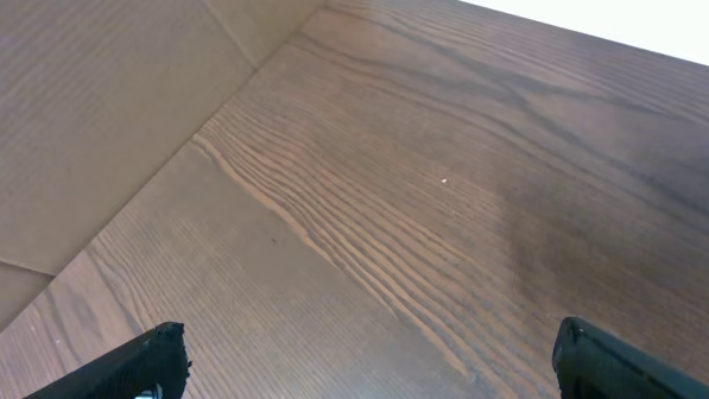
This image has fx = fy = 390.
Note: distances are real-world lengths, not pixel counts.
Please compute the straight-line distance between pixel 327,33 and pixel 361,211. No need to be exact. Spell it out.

twenty-nine centimetres

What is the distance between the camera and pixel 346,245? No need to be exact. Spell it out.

thirty-eight centimetres

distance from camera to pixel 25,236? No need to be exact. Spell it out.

forty-five centimetres

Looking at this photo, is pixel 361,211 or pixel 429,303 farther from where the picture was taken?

pixel 361,211

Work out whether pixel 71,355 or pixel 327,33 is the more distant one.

pixel 327,33

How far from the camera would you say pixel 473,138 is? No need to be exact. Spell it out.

thirty-nine centimetres

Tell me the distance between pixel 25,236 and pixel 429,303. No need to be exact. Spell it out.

forty-six centimetres

